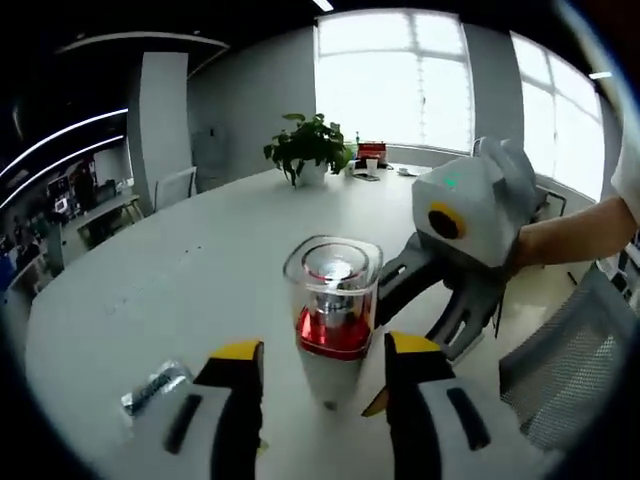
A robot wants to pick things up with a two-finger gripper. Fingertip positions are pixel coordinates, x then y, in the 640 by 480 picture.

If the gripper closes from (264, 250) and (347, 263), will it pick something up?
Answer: No

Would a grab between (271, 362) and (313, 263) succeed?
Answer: Yes

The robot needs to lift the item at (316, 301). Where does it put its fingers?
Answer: [[277, 298], [399, 315]]

